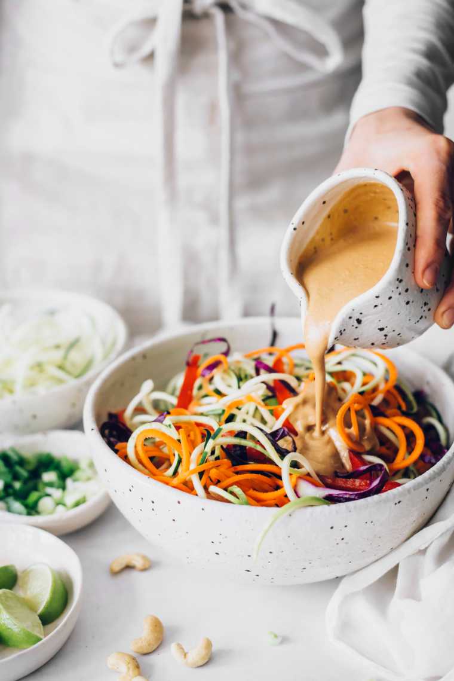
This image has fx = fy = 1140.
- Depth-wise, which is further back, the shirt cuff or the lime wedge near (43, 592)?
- The shirt cuff.
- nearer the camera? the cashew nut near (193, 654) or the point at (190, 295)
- The cashew nut near (193, 654).
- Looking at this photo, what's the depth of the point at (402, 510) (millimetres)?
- 671 mm.
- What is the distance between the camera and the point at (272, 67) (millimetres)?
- 943 mm.
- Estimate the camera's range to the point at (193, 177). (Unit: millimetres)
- 994 mm.
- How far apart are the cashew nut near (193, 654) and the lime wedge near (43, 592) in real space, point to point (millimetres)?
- 101 mm.
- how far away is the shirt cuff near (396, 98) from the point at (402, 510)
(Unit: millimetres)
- 310 mm.
